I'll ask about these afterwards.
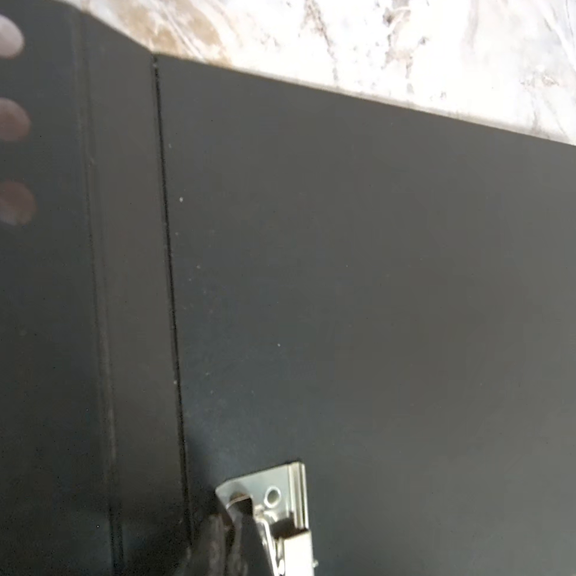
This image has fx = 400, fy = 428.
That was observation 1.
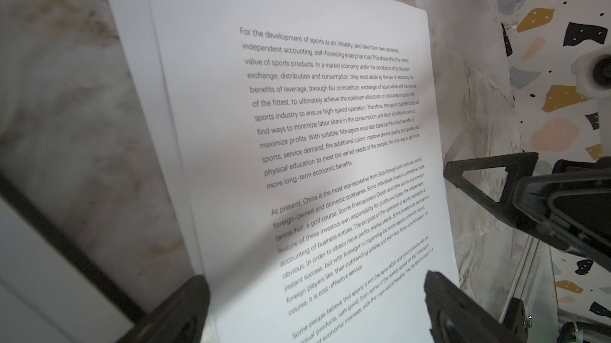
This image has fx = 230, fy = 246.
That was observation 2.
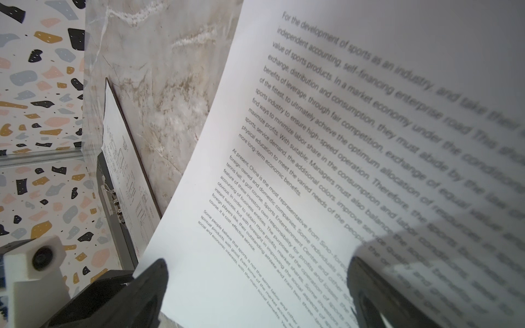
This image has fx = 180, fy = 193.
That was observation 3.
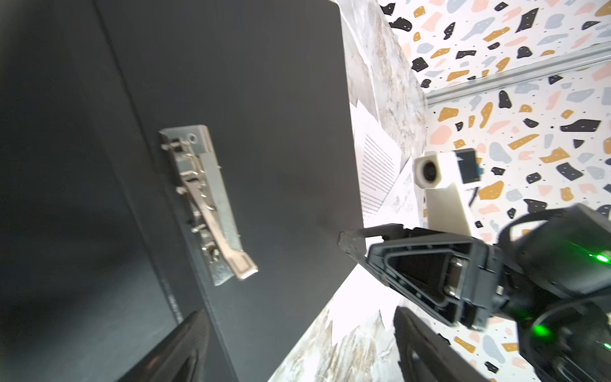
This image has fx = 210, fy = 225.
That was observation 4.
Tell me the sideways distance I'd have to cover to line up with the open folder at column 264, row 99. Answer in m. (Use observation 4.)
Left by 0.027 meters

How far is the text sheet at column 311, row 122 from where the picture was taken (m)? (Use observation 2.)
Around 0.131 meters

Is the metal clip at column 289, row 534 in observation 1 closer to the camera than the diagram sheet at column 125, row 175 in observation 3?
Yes

